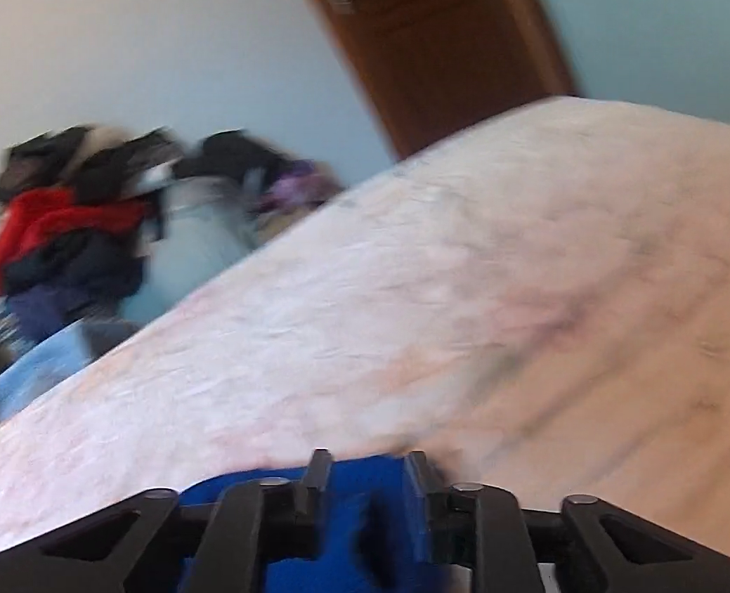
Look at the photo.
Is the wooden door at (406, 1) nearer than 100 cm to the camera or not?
No.
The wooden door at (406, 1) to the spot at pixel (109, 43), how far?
128.2 cm.
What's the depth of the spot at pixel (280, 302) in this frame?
39.5 cm.
